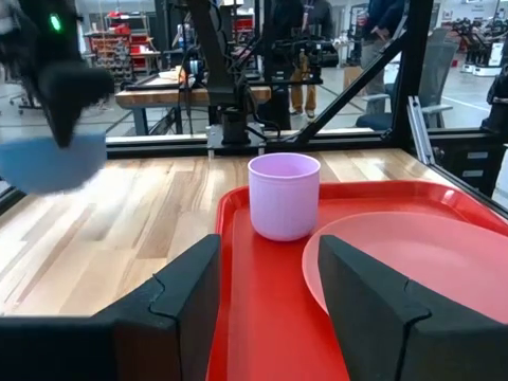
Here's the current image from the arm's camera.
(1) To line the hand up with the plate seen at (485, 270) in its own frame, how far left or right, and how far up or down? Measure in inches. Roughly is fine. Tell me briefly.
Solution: Shift 10 in to the right and 6 in down.
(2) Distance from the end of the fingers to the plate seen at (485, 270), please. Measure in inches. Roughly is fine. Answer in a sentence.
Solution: The plate seen at (485, 270) sits 14 in from the gripper's fingertips.
